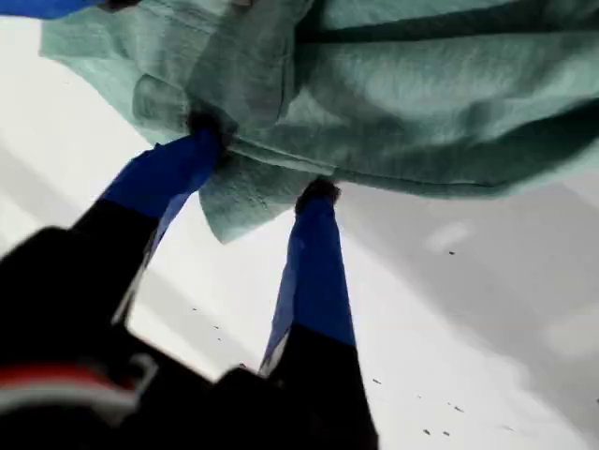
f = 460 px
The estimated depth of the point at (x=527, y=230) from the camera is 0.13 metres.
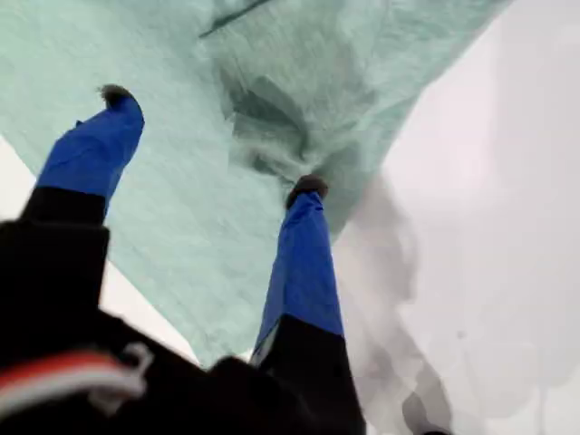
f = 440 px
The estimated depth of the point at (x=506, y=291) from the camera is 0.24 metres.
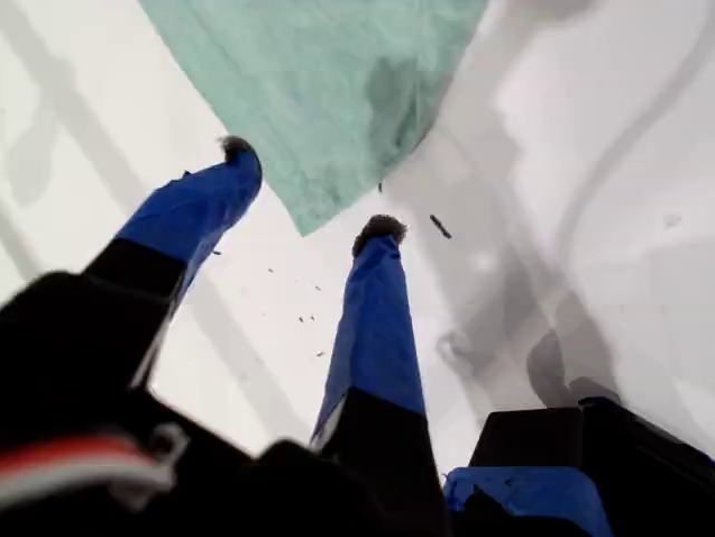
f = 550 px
The estimated depth of the point at (x=497, y=25) from the camera is 0.24 metres.
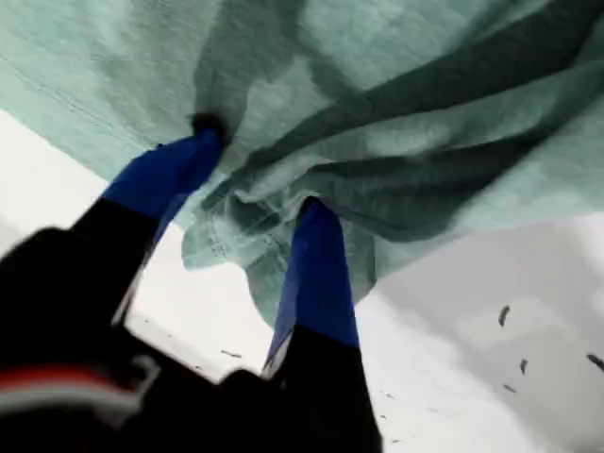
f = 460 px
The estimated depth of the point at (x=465, y=248) from the camera is 0.15 metres.
